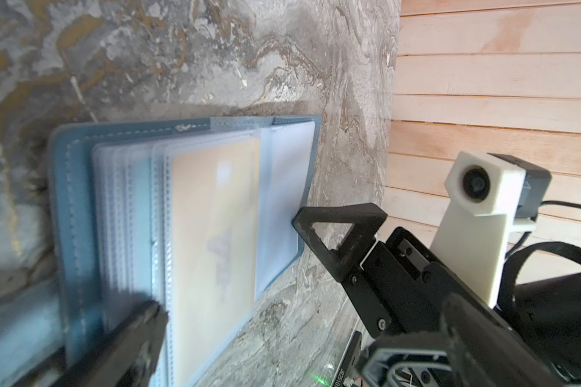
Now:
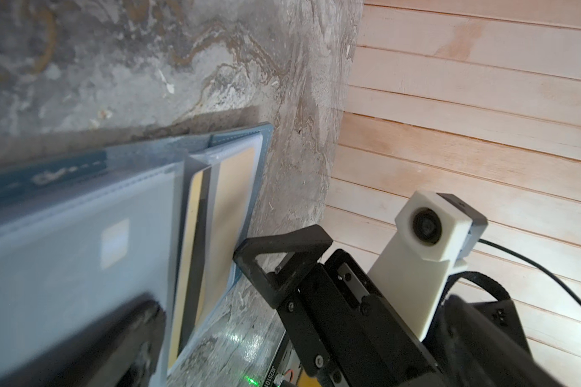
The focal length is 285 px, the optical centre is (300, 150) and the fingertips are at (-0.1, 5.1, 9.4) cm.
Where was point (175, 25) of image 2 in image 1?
[246, 39]
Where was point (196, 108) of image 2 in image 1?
[261, 98]
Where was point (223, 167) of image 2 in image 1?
[283, 141]
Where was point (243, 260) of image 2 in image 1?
[301, 227]
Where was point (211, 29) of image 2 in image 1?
[269, 41]
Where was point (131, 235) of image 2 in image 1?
[231, 171]
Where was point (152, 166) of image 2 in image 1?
[238, 130]
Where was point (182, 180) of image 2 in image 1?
[257, 143]
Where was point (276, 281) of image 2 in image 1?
[337, 254]
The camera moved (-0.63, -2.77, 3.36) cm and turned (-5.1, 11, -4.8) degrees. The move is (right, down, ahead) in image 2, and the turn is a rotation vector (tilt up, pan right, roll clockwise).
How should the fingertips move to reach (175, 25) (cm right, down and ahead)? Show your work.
Same point in image 1: (246, 39)
Lens distortion: small, but non-square pixels can throw off triangulation
Depth by eye ~ 9.7 cm
Right of the camera ~ -4.2 cm
Down from the camera ~ -4.0 cm
From the fingertips = (right, down, depth) - fingertips = (-4.2, -4.0, 9.7) - (-0.1, 5.1, 9.4) = (-4.1, -9.1, 0.3) cm
If I closed now, would that point be between the fingertips? no
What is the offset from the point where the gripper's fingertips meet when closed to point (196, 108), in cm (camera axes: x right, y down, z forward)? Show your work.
Same point in image 1: (261, 98)
Lens distortion: small
Corrected for the turn = (261, 98) rotated by (5.1, -11, 4.8) degrees = (208, 62)
Disparity in y = 62 - 108 = -46 px
Pixels from centre = 62 - 150 = -88 px
Depth = (focal length * move down - pixels from centre * move ahead) / disparity = (285 * (-2.77) - (-88) * 3.36) / (-46) = (-789.45 - (-295.68)) / (-46) = -493.77 / (-46) = 10.7 cm
Right of the camera = (x - centre x) * depth / focal length = (196 - 300) * 10.7 / 285 = -3.9 cm
Down from the camera = (y - centre y) * depth / focal length = (108 - 150) * 10.7 / 285 = -1.6 cm
From the fingertips = (right, down, depth) - fingertips = (-3.9, -1.6, 10.7) - (-0.1, 5.1, 9.4) = (-3.8, -6.7, 1.3) cm
If I closed now, would that point be between the fingertips? no
